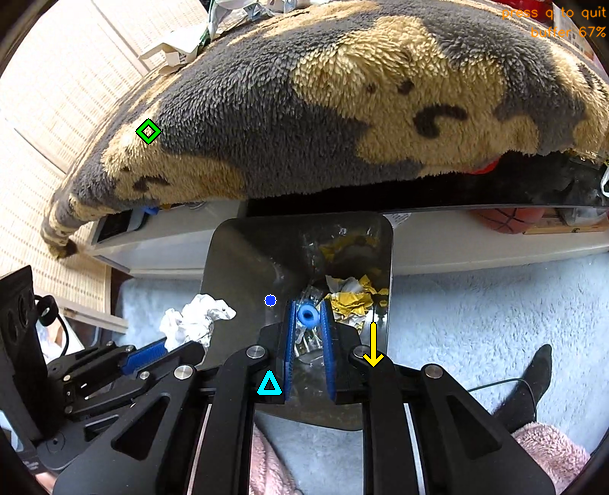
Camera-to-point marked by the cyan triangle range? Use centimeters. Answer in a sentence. It's about 6.6 cm away.
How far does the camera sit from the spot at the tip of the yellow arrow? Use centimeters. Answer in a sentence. I'd estimate 7.1 cm.
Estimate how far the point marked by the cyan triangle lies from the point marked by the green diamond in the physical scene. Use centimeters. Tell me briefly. Somewhere around 14.8 cm.
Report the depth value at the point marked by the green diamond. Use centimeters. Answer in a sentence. That's 10.6 cm.
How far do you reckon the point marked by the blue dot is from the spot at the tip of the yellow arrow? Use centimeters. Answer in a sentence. I'd say 30.3 cm.
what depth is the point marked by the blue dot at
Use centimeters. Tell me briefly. About 36.2 cm from the camera.
